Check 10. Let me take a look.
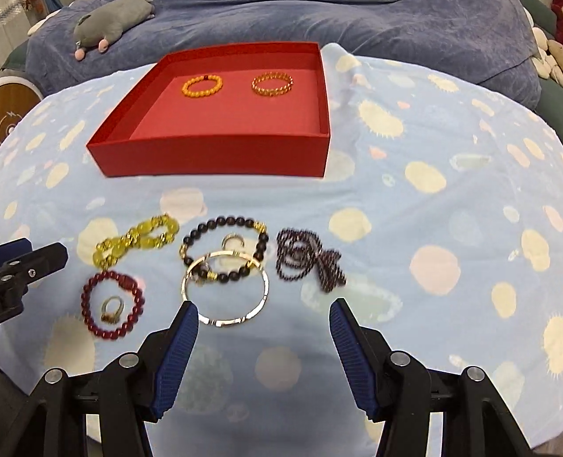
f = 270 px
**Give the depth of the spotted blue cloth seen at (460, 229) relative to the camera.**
roughly 21.2 cm

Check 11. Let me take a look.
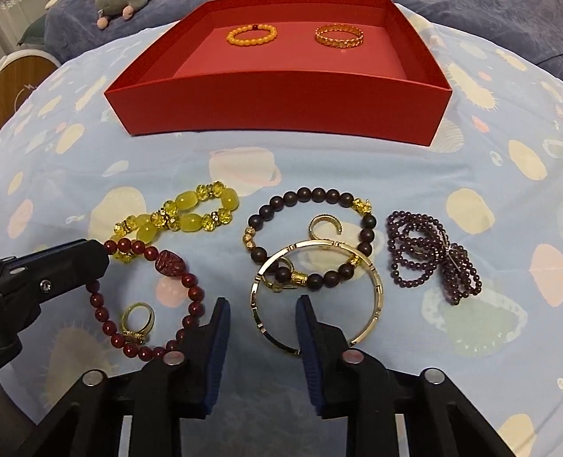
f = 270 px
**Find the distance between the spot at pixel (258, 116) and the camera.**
roughly 17.1 cm

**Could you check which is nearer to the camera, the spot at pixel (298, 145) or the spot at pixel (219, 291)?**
the spot at pixel (219, 291)

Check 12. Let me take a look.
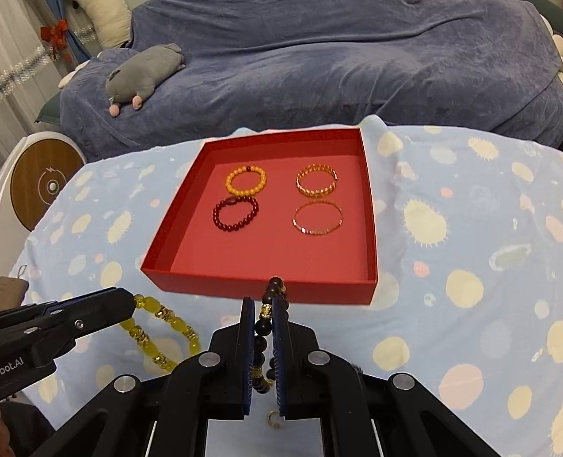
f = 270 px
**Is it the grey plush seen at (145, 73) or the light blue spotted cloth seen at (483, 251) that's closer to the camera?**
the light blue spotted cloth

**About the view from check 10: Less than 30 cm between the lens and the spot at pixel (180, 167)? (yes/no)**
yes

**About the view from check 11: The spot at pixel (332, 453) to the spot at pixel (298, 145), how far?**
roughly 17.3 cm

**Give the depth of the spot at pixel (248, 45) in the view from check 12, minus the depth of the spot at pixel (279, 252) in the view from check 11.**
91.8 cm

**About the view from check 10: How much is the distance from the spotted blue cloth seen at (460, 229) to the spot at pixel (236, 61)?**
roughly 37.5 cm

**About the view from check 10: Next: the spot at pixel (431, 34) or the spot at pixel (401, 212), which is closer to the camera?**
the spot at pixel (401, 212)

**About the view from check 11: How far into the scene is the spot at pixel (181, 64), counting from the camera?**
roughly 25.2 cm

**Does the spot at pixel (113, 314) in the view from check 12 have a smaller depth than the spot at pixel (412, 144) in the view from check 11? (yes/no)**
yes

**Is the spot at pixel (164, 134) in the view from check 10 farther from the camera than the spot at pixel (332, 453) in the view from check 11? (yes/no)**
yes

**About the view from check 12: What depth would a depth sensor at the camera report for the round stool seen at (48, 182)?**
roughly 85.6 cm

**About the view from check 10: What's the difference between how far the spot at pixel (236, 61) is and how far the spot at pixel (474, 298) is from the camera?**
roughly 18.4 cm

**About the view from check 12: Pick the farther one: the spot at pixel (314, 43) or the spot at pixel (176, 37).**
the spot at pixel (176, 37)

